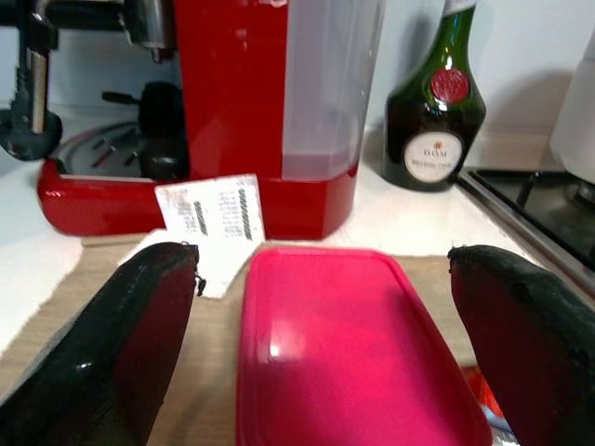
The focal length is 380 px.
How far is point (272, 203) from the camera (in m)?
0.255
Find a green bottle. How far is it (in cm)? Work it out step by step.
Position in the image: (436, 103)
Endpoints: (408, 78), (486, 115)
Span in the image = sqrt((486 - 408)^2 + (115 - 78)^2) = 86 px
Actual span: about 7.9 cm
Distance = focal length * actual span / span in the image = 380 * 7.9 / 86 = 34.9 cm
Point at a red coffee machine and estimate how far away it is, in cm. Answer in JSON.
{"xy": [251, 103], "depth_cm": 22.2}
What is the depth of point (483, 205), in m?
0.364
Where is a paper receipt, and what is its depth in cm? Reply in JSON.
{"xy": [209, 218], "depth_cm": 24.5}
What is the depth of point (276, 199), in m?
0.254
